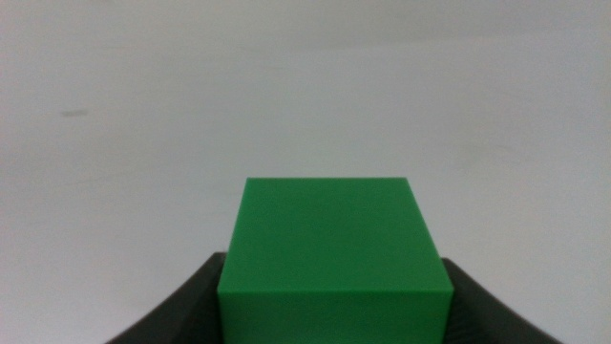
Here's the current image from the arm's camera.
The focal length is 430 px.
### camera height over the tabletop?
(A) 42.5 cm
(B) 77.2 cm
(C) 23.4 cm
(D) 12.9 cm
(C)

